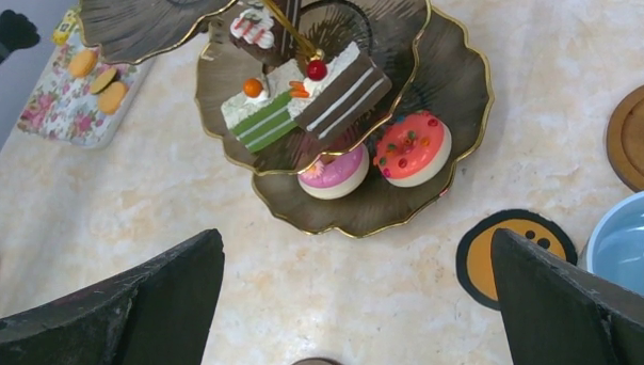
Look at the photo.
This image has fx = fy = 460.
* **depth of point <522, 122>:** 0.39 m
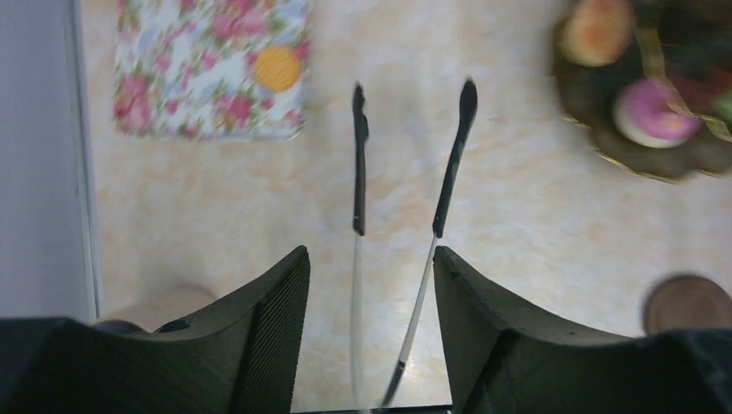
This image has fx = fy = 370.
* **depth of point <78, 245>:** 0.43 m
